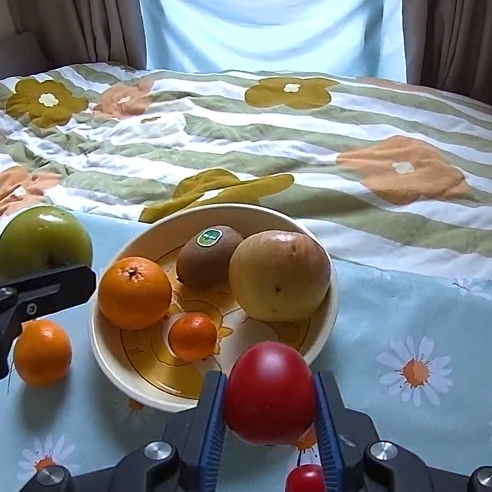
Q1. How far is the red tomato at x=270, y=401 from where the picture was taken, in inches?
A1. 3.9 inches.

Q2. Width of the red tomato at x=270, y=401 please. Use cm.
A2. 2.7 centimeters.

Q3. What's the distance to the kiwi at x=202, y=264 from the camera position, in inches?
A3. 11.3 inches.

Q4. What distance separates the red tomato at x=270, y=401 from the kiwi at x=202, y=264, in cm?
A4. 20.2 centimeters.

